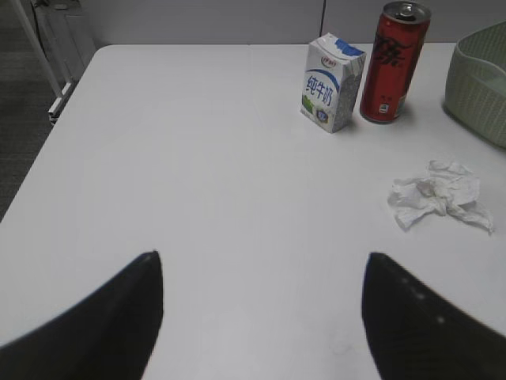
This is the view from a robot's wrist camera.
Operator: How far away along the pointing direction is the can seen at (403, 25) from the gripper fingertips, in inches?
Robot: Roughly 14.4 inches.
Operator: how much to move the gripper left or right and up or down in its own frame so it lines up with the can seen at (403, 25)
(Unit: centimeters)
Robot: It's 16.0 centimeters right and 8.0 centimeters up.
